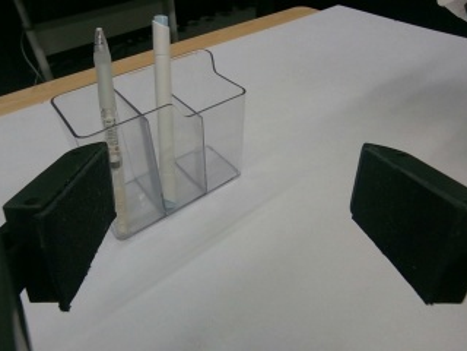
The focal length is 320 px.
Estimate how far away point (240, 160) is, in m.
0.283
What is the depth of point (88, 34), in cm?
169.1
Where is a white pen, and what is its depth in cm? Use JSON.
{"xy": [99, 32], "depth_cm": 21.7}
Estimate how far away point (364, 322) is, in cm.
19.6
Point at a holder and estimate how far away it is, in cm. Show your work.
Location: (197, 101)
Endpoints: (178, 208), (179, 56)
Size in pixels = √((179 − 178)² + (208 − 56)²) = 152 px
Physical size ≈ 12.5 cm
Depth = focal length × physical size / size in pixels = 320 × 12.5 / 152 = 26.3 cm
